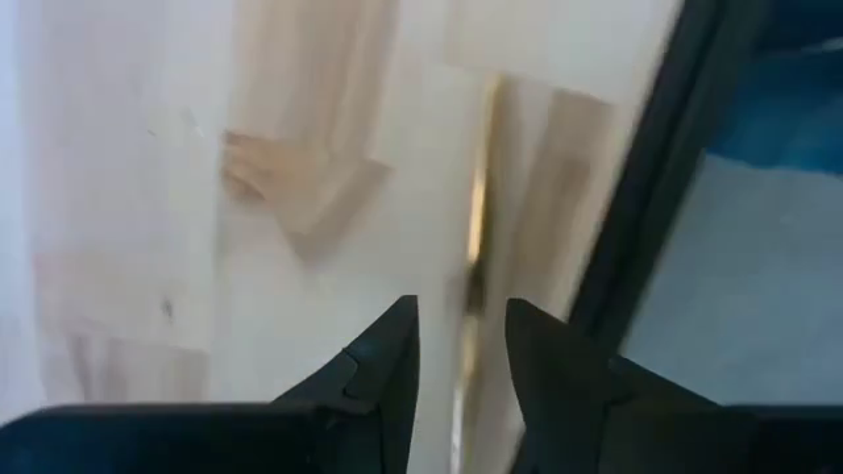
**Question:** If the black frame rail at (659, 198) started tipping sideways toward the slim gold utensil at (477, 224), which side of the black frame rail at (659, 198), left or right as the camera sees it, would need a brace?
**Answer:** Left

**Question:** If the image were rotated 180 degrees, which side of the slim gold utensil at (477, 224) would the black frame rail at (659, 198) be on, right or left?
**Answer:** Left

